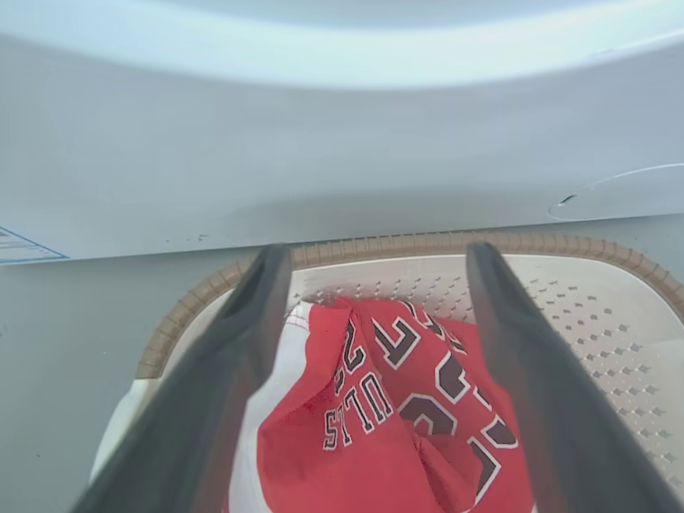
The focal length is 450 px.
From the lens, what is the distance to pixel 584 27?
17.1 cm

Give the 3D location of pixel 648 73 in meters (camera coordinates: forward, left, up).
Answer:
(0.175, -0.131, 0.079)

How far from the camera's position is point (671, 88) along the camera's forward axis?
18.5 centimetres

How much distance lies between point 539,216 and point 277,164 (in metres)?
0.21

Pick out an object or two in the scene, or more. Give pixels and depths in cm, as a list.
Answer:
- basket [627, 316]: 26.4 cm
- clothes [391, 435]: 24.9 cm

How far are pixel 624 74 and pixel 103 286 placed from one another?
1.342 ft

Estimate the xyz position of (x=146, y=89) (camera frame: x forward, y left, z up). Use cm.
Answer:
(18.6, 7.9, 6.8)

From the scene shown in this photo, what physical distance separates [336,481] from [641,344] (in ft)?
0.65

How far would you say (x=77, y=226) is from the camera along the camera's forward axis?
1.061 feet

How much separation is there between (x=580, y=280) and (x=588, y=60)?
137 millimetres

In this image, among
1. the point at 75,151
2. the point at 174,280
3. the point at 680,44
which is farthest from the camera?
the point at 174,280

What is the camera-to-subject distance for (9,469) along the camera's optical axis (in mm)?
365

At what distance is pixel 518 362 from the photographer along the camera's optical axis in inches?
2.82

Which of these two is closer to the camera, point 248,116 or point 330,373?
point 248,116

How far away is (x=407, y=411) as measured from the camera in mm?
292

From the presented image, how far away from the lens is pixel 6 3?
0.15m

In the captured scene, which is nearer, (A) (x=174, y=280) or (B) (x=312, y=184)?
(B) (x=312, y=184)

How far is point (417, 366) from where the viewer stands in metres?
0.30
